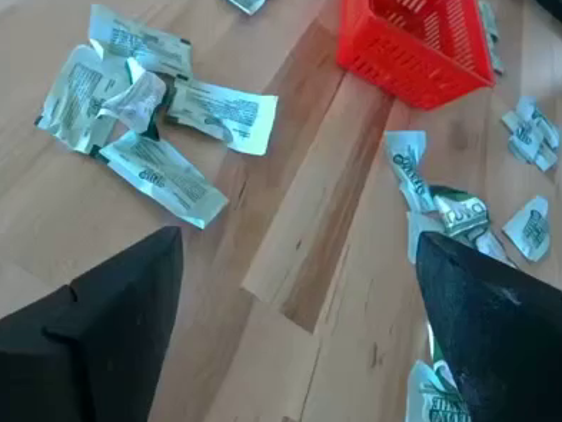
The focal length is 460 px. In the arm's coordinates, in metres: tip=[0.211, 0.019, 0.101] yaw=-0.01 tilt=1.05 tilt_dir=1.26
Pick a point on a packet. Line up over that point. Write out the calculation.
Packet: at (145, 160)
Going straight down, the gripper lands at: (167, 364)
Error right in the image ≈ -0.026 m
Error up in the image ≈ 0.092 m
Image right, in the arm's axes = (cos(yaw), sin(yaw)) = (cos(-0.01), sin(-0.01)) = (1.000, -0.010)
Image up, in the arm's axes = (-sin(yaw), cos(yaw)) = (0.010, 1.000)
Move = error right × image right + error up × image up = -0.026 × (1.000, -0.010) + 0.092 × (0.010, 1.000) = (-0.025, 0.092) m
New position = tip + move = (0.211, 0.019) + (-0.025, 0.092) = (0.186, 0.111) m
Distance to move = √((-0.025)² + 0.092²) = 0.095 m
Lined up already (within 0.02 m)? 0.095 ≥ 0.02, so no
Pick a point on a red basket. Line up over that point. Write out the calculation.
Red basket: at (412, 47)
Going straight down, the gripper lands at: (167, 364)
Error right in the image ≈ 0.129 m
Error up in the image ≈ 0.207 m
Image right, in the arm's axes = (cos(yaw), sin(yaw)) = (cos(-0.01), sin(-0.01)) = (1.000, -0.010)
Image up, in the arm's axes = (-sin(yaw), cos(yaw)) = (0.010, 1.000)
Move = error right × image right + error up × image up = 0.129 × (1.000, -0.010) + 0.207 × (0.010, 1.000) = (0.131, 0.206) m
New position = tip + move = (0.211, 0.019) + (0.131, 0.206) = (0.342, 0.225) m
Distance to move = √(0.131² + 0.206²) = 0.244 m
Lined up already (within 0.02 m)? 0.244 ≥ 0.02, so no
